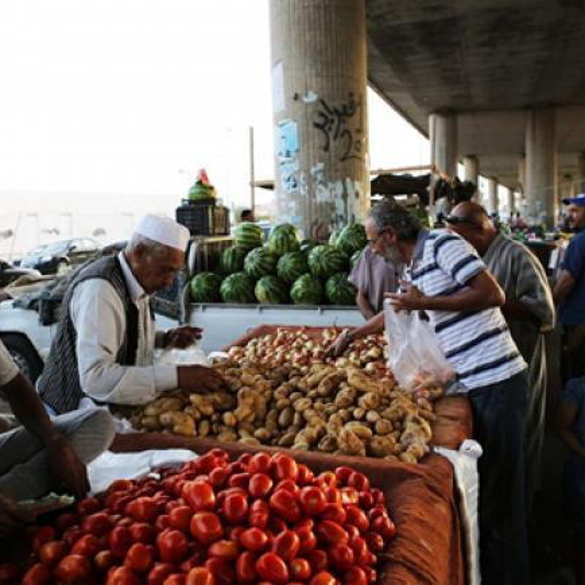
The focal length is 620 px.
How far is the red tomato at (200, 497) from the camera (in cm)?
184.9
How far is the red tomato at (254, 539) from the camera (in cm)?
168.2
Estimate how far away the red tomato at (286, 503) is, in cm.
179.7
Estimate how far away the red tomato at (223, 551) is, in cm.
167.7
